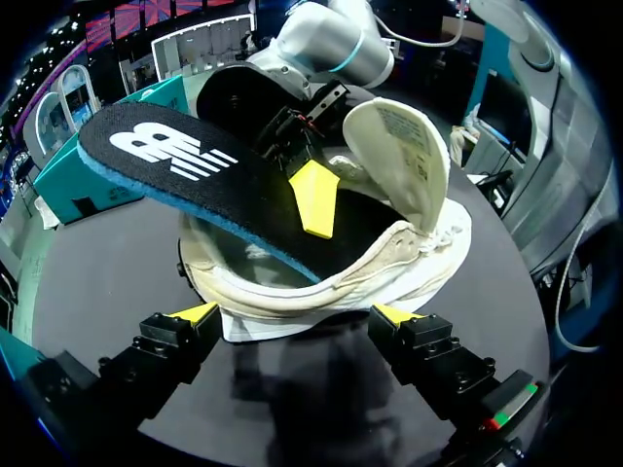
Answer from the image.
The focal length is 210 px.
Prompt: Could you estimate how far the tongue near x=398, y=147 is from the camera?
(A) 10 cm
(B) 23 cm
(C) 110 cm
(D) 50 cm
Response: A

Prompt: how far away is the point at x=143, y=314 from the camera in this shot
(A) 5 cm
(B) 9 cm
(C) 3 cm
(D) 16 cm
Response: D

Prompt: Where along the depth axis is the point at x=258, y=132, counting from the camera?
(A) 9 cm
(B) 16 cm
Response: B

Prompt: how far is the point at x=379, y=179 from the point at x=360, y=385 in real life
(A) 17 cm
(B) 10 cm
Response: A

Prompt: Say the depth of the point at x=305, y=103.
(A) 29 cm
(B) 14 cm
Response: B

